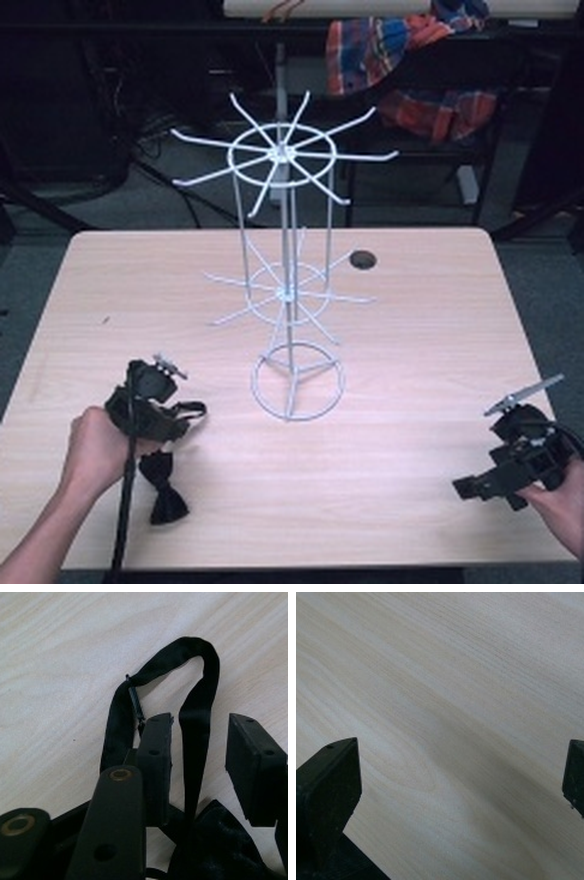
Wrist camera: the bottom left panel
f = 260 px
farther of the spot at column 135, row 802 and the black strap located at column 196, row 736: black strap located at column 196, row 736
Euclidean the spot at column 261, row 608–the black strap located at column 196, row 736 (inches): 3.2
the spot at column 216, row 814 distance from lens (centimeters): 12.3
